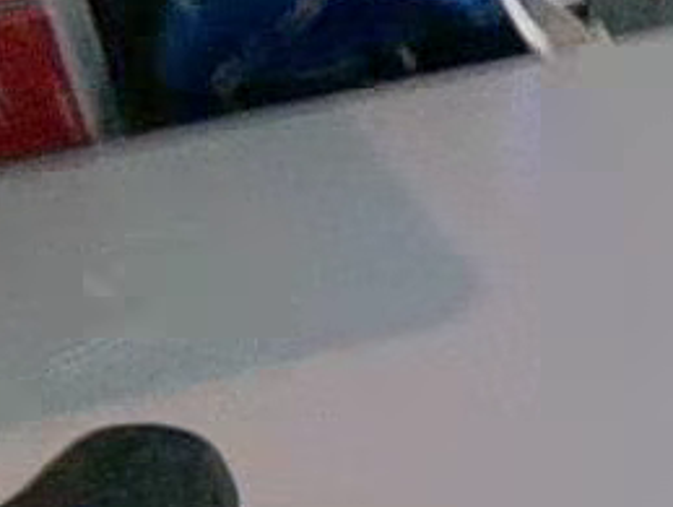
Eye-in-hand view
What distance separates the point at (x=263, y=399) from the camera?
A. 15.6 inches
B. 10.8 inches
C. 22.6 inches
A

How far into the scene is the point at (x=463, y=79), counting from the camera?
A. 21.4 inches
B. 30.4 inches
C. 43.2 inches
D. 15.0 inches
B

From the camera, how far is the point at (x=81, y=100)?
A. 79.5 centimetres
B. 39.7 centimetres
A

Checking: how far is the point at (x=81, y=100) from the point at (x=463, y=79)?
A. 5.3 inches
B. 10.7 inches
B

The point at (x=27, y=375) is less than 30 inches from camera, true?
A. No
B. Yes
B

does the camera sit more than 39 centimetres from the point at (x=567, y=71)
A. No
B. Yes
B

